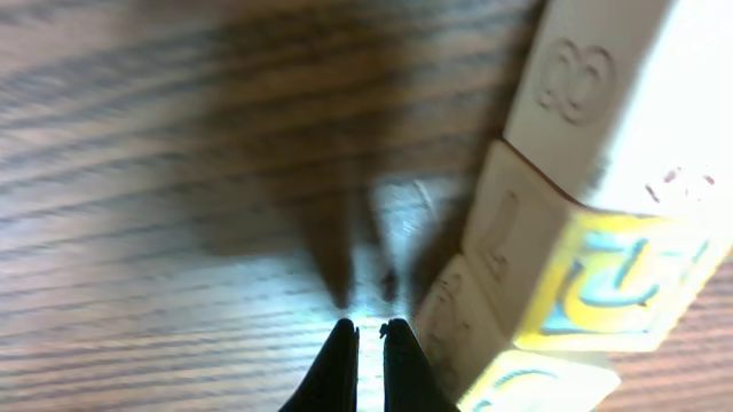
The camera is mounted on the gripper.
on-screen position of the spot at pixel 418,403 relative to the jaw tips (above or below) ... below
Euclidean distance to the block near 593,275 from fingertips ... 5.6 centimeters
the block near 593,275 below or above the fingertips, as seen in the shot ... above
